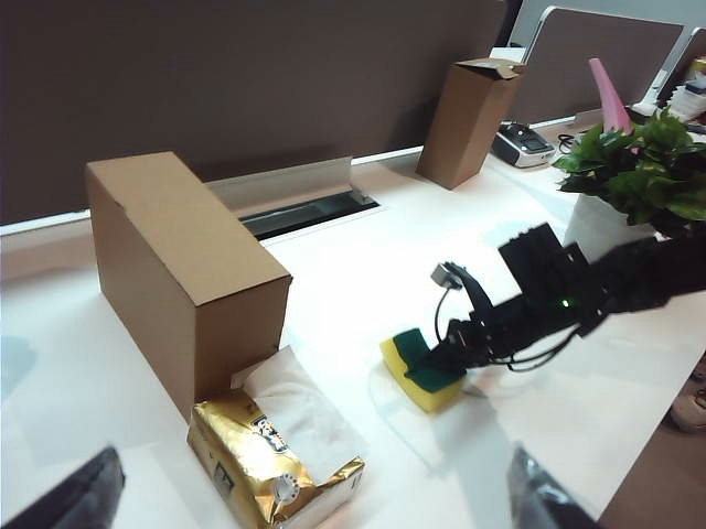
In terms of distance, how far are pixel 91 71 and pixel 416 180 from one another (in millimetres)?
661

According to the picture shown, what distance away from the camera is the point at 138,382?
1.713 feet

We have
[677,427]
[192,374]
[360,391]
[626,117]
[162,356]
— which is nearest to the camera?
[192,374]

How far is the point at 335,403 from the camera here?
1.842ft

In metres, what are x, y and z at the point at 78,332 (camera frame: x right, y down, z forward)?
(-0.312, 0.073, 0.554)

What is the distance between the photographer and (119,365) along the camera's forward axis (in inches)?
21.02

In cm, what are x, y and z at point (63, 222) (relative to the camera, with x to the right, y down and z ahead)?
(-41.1, -6.0, 69.2)

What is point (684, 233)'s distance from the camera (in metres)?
0.824

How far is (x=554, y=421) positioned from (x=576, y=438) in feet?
0.098

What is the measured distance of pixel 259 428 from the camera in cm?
44.1

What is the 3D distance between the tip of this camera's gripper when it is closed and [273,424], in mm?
373

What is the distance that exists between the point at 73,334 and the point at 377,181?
2.119 feet

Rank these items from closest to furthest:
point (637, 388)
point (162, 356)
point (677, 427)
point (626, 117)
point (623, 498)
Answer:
point (162, 356), point (637, 388), point (626, 117), point (623, 498), point (677, 427)

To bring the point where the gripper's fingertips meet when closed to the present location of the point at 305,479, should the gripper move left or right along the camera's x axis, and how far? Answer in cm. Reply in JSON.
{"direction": "left", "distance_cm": 3.8}

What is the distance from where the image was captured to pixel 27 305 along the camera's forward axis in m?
0.566

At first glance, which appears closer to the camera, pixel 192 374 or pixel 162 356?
pixel 192 374

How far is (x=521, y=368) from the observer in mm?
682

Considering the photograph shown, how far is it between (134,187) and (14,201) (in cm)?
24.2

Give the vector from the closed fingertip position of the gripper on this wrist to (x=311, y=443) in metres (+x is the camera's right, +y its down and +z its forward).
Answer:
(-0.036, 0.121, 0.353)

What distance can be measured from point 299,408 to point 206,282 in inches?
5.96

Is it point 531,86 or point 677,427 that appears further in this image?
point 677,427

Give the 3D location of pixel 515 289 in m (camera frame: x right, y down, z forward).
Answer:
(0.255, 0.039, 0.836)

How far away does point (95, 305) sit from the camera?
590 millimetres

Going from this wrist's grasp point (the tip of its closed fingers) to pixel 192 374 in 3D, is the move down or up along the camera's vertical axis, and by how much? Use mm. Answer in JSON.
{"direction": "down", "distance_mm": 57}

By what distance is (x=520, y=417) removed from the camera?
0.613 metres

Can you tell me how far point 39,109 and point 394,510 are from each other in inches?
22.90
